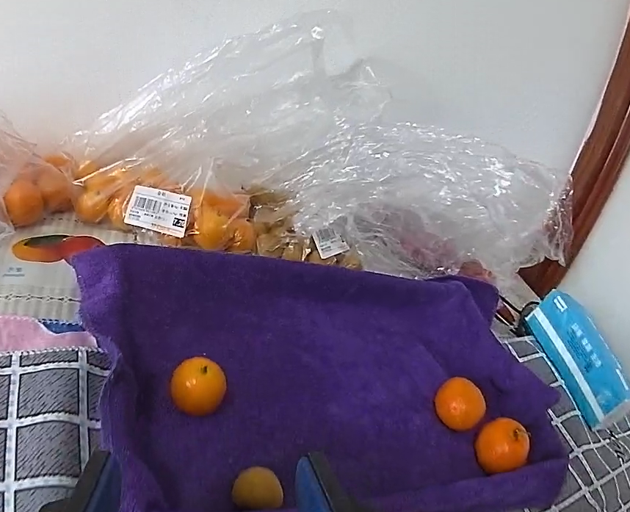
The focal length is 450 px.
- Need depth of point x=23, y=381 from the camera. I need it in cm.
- 20.7 cm.
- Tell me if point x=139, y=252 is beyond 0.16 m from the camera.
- Yep.
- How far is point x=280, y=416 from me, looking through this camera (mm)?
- 261 mm.
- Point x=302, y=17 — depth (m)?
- 0.345 m.
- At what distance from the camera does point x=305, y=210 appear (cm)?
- 40.5 cm.
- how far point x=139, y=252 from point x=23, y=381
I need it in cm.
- 11.9 cm.
